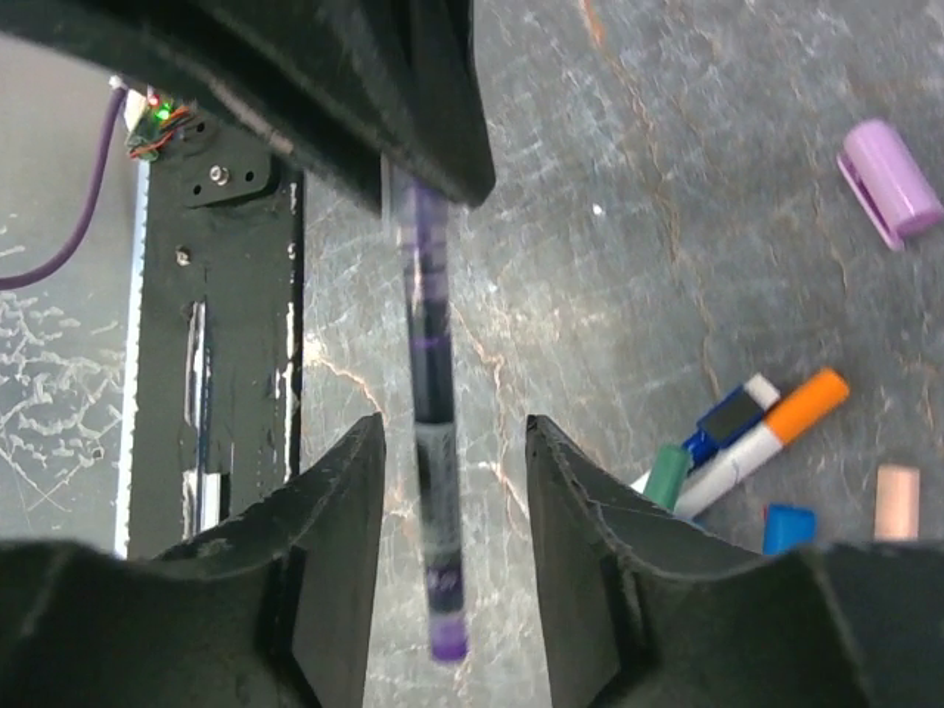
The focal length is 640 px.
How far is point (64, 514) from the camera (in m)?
0.40
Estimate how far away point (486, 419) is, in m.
0.29
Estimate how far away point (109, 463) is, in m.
0.38
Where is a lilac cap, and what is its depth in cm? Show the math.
Position in the image: (881, 170)
Edges: (854, 127), (918, 230)
Size in pixels = sqrt((918 - 854)^2 + (230 - 127)^2) = 121 px
Real size: about 4.2 cm
Distance from the camera = focal length * real size / size in pixels = 640 * 4.2 / 121 = 22.2 cm
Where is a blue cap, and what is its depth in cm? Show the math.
Position in the image: (789, 519)
Edges: (766, 529), (814, 529)
Size in pixels = 814 - 766 = 48 px
Real size: about 1.5 cm
Distance from the camera = focal length * real size / size in pixels = 640 * 1.5 / 48 = 20.0 cm
